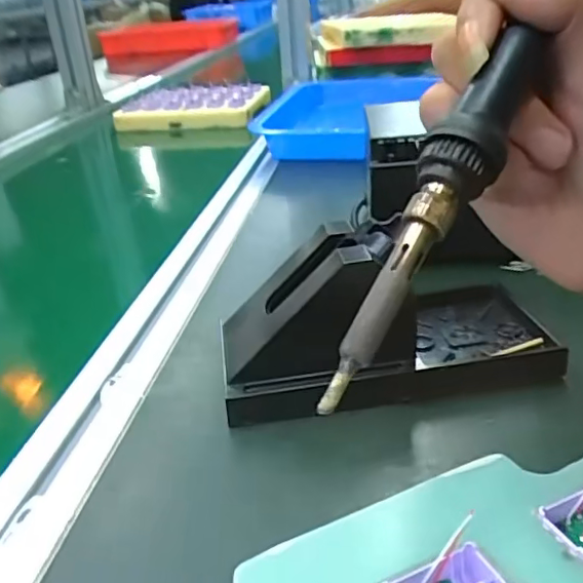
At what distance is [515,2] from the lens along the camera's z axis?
0.17 metres

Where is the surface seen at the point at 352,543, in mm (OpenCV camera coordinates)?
(18, 74, 174)

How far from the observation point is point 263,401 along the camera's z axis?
0.27 m

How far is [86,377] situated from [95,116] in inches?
28.68

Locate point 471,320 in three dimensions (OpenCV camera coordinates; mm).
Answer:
(96, 16, 316)

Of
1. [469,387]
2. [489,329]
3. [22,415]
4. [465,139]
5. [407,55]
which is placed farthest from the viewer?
[22,415]

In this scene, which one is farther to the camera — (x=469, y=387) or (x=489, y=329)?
(x=489, y=329)

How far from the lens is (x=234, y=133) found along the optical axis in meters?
0.83

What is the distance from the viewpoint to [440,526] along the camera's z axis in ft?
0.59

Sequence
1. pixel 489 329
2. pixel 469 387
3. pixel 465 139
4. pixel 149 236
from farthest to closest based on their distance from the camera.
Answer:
pixel 149 236 > pixel 489 329 > pixel 469 387 > pixel 465 139

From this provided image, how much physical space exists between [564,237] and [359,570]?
133 mm

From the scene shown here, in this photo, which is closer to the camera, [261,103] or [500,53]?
[500,53]

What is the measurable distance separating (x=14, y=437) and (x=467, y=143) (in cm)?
130.8

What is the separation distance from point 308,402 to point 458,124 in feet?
0.48

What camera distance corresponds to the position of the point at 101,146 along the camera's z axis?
981mm

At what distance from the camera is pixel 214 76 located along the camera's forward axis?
79.82 inches

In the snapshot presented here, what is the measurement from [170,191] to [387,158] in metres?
0.77

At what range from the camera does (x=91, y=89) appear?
93.1cm

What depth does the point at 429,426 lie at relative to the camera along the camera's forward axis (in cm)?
27.3

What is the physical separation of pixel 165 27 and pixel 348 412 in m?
1.62

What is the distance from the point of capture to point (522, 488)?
0.19 meters

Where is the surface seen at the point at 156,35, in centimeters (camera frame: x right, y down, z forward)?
(-37.7, -71.5, 166.4)

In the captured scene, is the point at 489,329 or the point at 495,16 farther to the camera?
the point at 489,329
